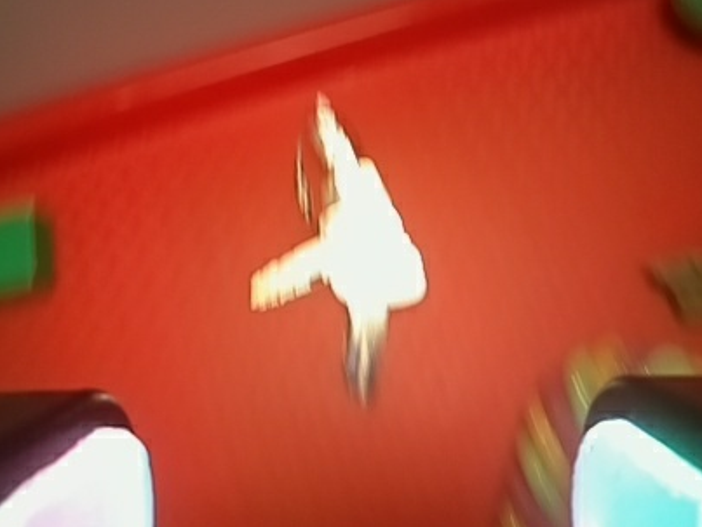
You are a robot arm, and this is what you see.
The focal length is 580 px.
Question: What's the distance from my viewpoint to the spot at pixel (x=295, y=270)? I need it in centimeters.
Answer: 22.2 centimeters

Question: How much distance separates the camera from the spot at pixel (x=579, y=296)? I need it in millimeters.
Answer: 219 millimeters

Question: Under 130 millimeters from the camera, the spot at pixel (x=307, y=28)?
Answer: no

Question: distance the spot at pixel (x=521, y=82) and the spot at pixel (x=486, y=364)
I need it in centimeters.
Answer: 12.0 centimeters

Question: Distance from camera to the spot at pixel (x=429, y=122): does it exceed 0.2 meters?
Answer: yes

